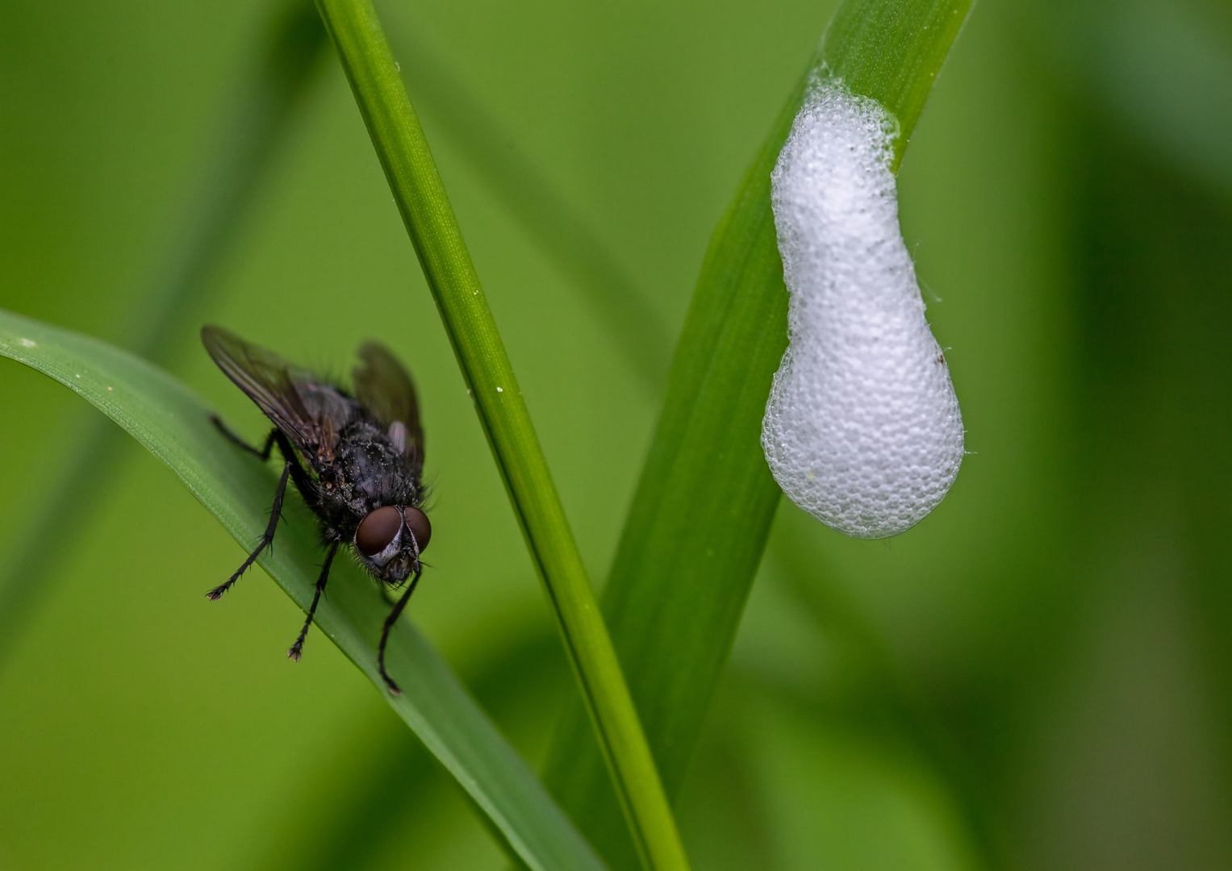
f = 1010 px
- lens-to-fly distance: 1.1 in
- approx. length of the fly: 0.4 in
